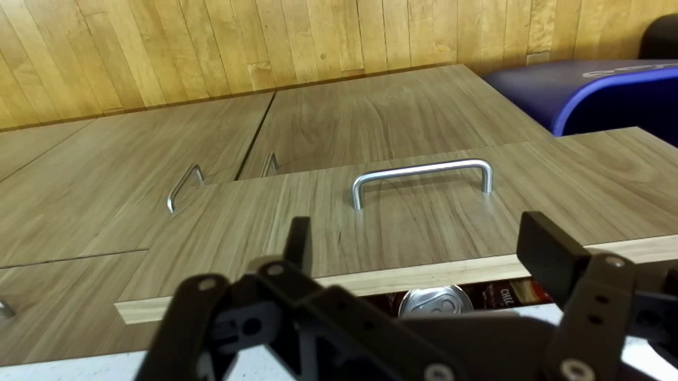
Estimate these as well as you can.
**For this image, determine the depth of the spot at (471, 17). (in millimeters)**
About 927 mm.

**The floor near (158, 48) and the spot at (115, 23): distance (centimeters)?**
About 10.4 cm.

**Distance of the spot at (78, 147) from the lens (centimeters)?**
About 75.9 cm.

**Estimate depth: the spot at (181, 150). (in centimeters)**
About 66.8 cm.

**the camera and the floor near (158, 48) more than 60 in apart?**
No.

